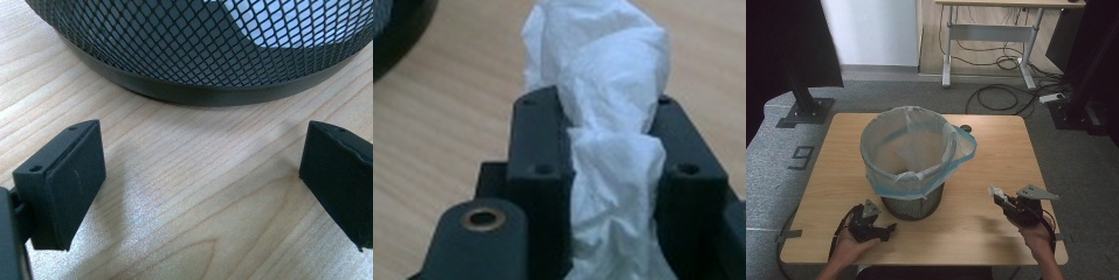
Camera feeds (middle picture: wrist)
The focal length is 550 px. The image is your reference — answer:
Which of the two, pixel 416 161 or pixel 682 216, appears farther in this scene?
pixel 416 161

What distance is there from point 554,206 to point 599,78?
2.9 cm

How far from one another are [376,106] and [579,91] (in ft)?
0.595

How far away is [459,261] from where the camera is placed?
0.065m

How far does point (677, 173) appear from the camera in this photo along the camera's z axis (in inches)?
3.12

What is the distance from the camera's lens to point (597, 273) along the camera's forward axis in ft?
0.268

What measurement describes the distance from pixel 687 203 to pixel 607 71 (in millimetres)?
31

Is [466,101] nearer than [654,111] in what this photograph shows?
No

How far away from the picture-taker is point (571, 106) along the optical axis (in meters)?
0.097

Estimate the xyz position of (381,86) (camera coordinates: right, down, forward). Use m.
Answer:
(-0.087, -0.026, 0.263)

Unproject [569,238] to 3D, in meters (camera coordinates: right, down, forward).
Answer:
(0.001, 0.014, 0.081)

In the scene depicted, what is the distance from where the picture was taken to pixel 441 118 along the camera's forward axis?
245 millimetres

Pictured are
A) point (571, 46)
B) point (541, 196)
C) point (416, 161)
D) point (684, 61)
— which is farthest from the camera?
point (684, 61)

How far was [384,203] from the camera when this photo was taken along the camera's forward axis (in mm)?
220

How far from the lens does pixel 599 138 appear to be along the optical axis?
8.6 centimetres

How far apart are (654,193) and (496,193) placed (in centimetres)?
2.4

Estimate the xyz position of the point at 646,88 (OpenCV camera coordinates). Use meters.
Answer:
(0.016, -0.009, 0.097)

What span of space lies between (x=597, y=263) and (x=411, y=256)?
0.139 metres

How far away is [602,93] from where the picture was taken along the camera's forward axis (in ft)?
0.313

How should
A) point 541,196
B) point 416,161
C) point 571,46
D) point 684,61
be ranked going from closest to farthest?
point 541,196
point 571,46
point 416,161
point 684,61

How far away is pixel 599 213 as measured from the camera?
0.082 m
